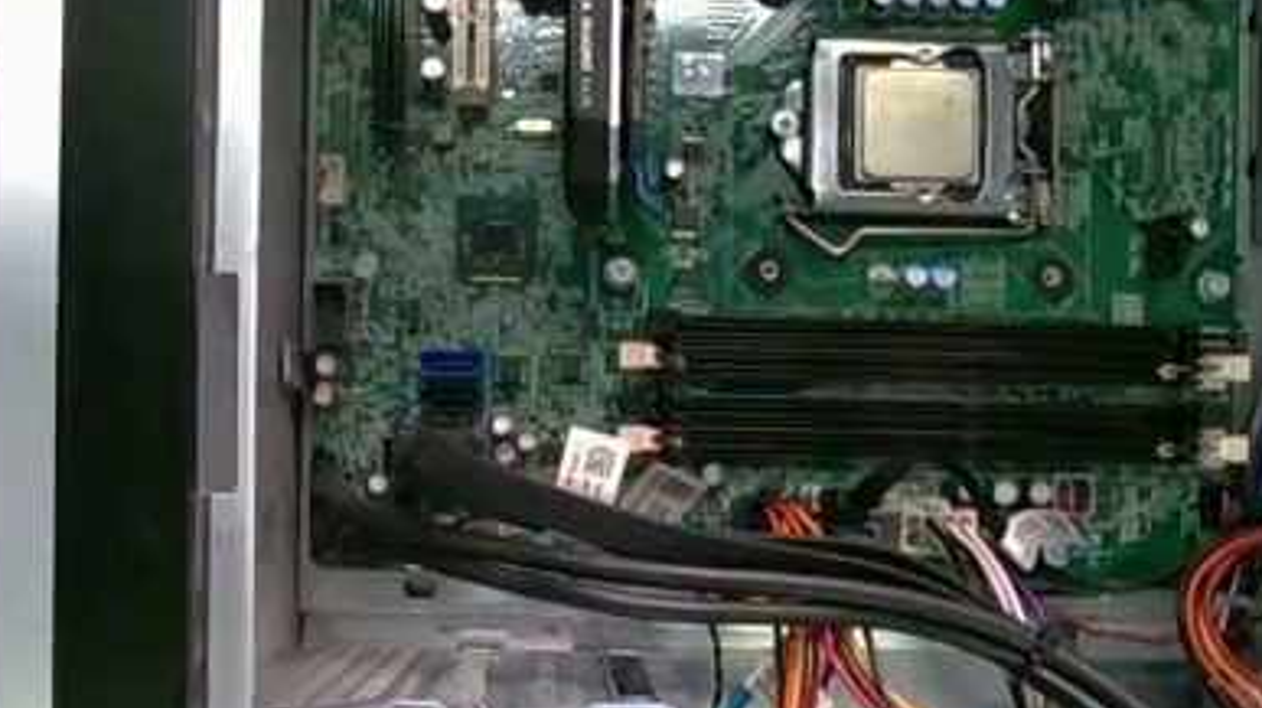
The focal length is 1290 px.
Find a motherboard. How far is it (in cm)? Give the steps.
Location: (777, 53)
Edges: (314, 141), (1240, 141)
Size in pixels = 1240 - 314 = 926 px
True size ~ 24.7 cm
Depth = focal length * true size / size in pixels = 1290 * 24.7 / 926 = 34.4 cm
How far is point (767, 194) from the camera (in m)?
0.34
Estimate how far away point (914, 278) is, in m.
0.34
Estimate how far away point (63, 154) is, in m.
0.18
